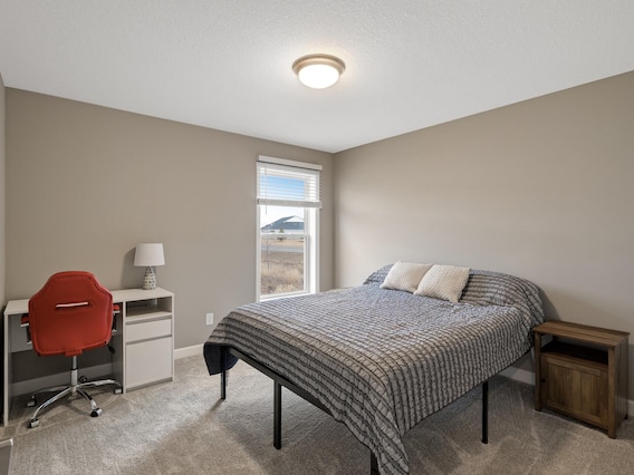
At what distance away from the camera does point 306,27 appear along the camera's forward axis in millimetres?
2003

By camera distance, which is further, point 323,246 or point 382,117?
point 323,246

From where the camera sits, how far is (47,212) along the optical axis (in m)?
2.91

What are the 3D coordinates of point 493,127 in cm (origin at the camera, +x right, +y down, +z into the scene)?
(161, -100, 332)

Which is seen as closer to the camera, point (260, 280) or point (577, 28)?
point (577, 28)

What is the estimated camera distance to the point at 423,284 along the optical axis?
3.37 m

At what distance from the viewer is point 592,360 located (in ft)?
8.28

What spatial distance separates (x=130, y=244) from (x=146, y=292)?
0.52 metres

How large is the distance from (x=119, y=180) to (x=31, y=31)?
1426 mm

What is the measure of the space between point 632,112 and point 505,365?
1984 mm

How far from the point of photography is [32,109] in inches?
111

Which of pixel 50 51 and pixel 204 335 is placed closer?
pixel 50 51

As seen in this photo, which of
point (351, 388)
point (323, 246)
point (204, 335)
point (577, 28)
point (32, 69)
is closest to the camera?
point (351, 388)

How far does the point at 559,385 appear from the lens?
2.56 m

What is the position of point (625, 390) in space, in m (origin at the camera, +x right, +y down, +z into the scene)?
(2.15, 1.07, 2.58)

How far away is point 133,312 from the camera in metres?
3.12

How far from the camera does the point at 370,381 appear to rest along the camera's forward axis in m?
1.63

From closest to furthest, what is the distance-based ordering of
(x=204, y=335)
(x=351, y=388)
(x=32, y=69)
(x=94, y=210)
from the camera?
(x=351, y=388)
(x=32, y=69)
(x=94, y=210)
(x=204, y=335)

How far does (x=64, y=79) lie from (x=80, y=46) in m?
0.62

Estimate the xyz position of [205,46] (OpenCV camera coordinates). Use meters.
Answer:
(-0.68, -1.17, 2.18)

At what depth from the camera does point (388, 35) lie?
2.09m

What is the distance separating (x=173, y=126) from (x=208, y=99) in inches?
29.6

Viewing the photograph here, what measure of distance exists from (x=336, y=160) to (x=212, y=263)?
2235mm
